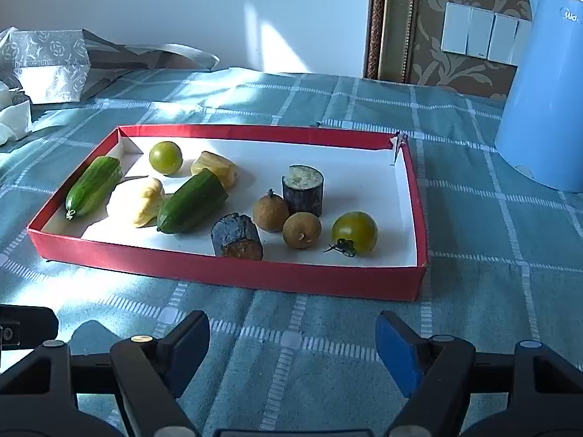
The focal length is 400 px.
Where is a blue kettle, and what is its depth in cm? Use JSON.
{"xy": [563, 111], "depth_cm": 36.1}
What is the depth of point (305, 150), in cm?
41.3
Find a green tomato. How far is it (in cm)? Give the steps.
Location: (167, 159)
Opposite edges: (165, 141), (165, 175)
Size in the image = 175 - 141 = 34 px
True size ≈ 3.4 cm
Depth = focal length × true size / size in the image = 400 × 3.4 / 34 = 40.0 cm
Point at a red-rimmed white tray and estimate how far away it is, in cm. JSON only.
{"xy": [363, 176], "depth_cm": 39.1}
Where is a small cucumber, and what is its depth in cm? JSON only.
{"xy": [101, 176], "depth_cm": 34.9}
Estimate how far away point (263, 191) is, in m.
0.37
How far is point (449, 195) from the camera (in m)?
0.38
